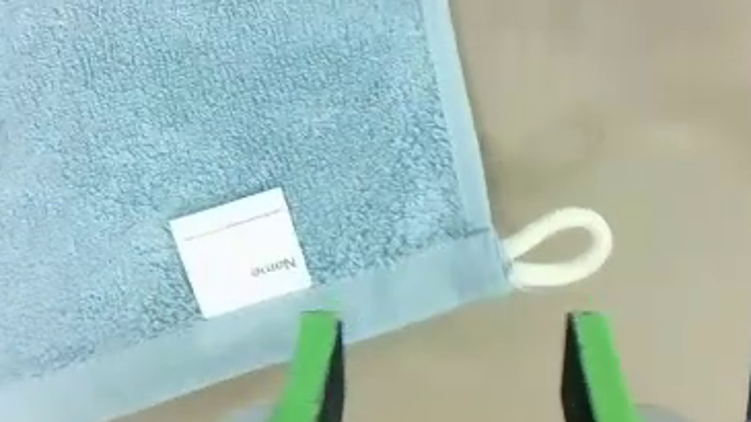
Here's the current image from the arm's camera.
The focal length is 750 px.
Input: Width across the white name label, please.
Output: 3.3 centimetres.
